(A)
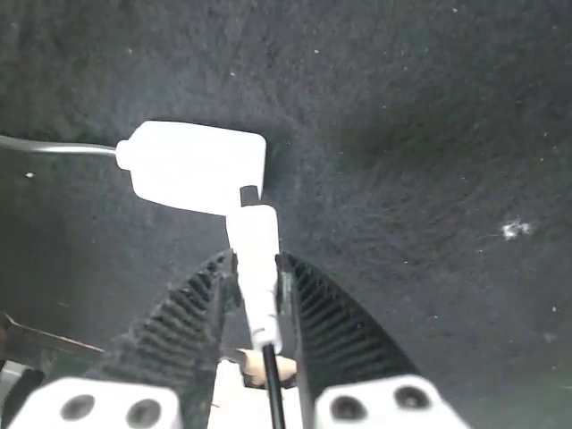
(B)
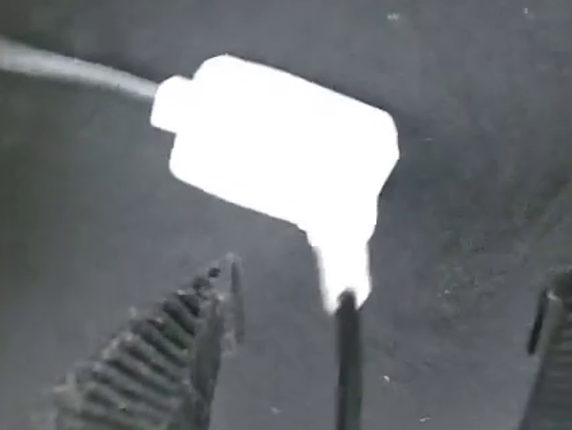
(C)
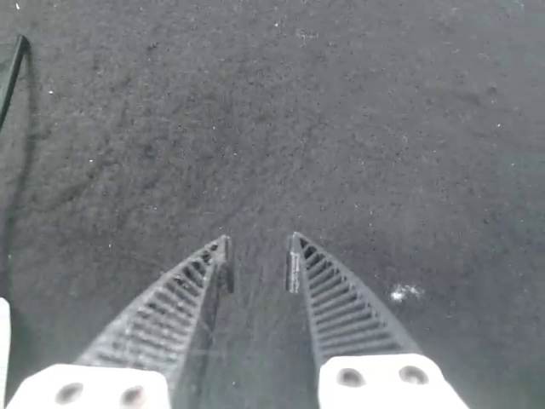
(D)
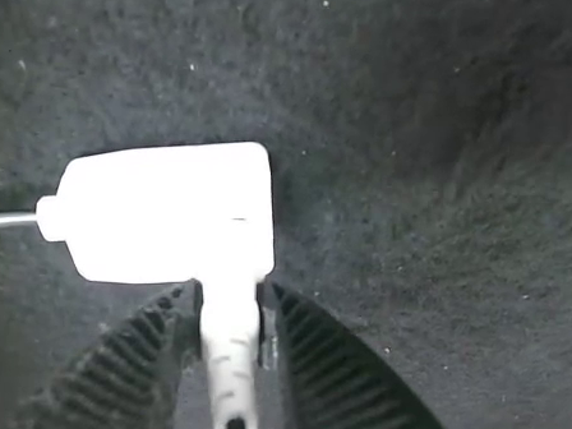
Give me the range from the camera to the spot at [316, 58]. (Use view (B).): 150 mm
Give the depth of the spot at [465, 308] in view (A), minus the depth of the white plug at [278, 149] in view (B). 56 mm
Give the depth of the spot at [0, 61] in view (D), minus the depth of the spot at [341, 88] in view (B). -33 mm
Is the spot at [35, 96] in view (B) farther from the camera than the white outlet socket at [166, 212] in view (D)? yes
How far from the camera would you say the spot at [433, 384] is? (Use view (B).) 203 mm
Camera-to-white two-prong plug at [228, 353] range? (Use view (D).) 120 mm
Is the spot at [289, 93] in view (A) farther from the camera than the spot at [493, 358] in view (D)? no
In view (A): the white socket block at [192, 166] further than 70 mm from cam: yes
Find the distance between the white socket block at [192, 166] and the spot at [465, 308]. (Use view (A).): 156 mm
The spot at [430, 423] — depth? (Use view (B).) 212 mm
